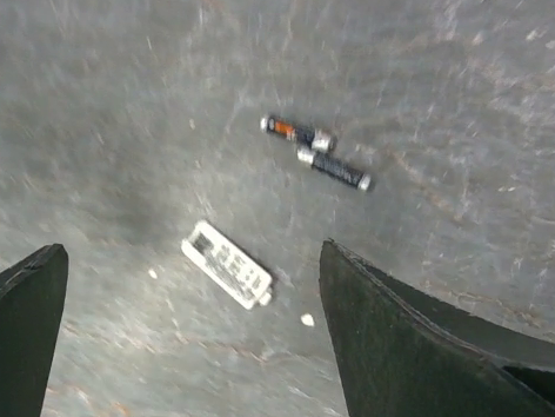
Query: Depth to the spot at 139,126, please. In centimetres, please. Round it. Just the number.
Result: 32
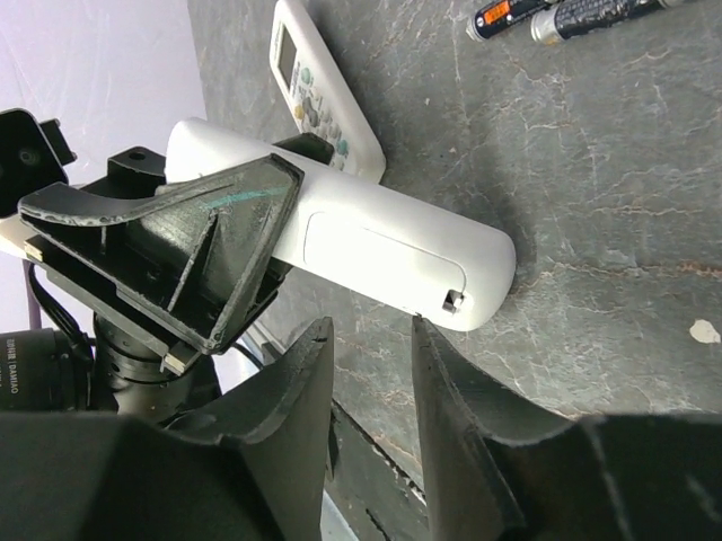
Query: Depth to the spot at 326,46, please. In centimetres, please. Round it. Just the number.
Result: 26
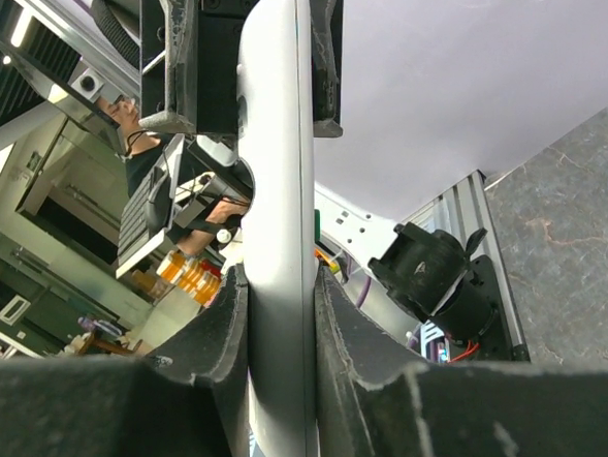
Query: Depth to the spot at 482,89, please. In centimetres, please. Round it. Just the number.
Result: 66
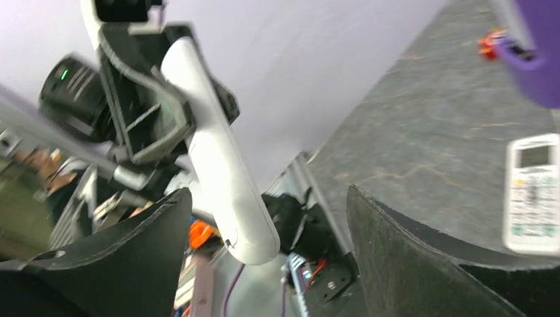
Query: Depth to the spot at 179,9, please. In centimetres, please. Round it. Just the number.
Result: 63
